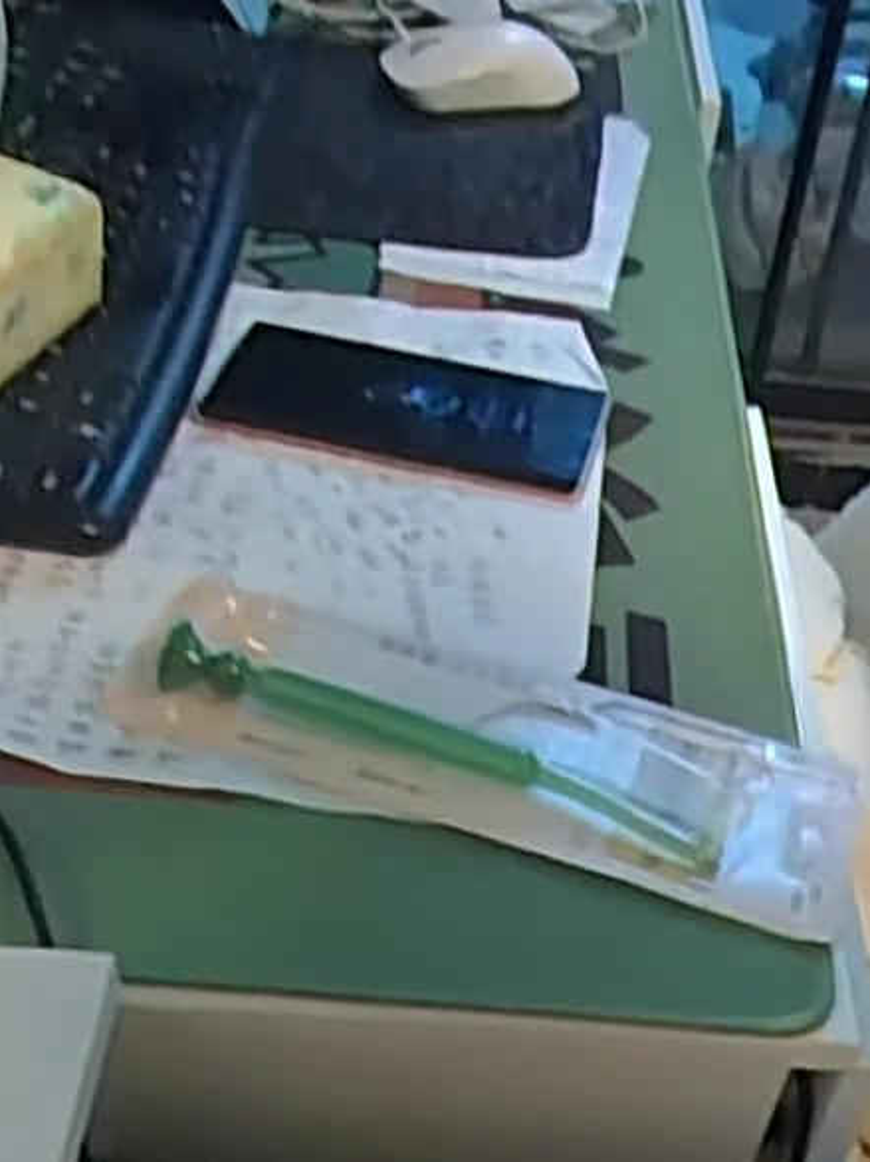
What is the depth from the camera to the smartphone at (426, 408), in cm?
60.6
